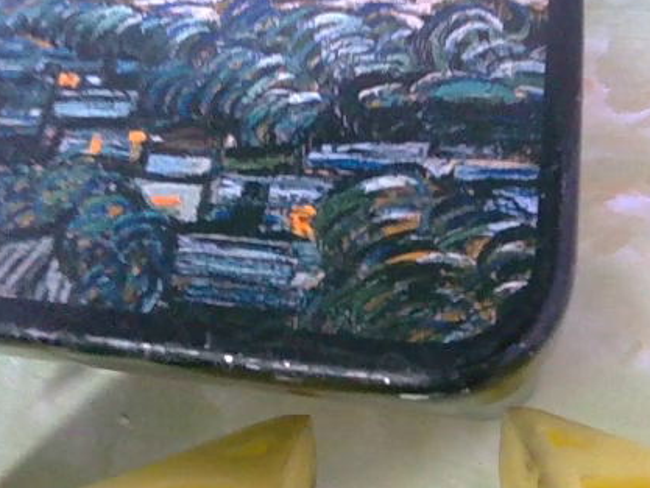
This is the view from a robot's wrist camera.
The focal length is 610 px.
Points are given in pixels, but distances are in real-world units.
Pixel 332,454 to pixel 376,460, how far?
approximately 1.0 centimeters
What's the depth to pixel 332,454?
approximately 14.2 centimeters
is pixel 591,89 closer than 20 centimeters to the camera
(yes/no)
yes
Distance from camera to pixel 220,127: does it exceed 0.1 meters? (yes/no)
no
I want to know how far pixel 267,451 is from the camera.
approximately 8.1 centimeters
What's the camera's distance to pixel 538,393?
approximately 13.1 centimeters
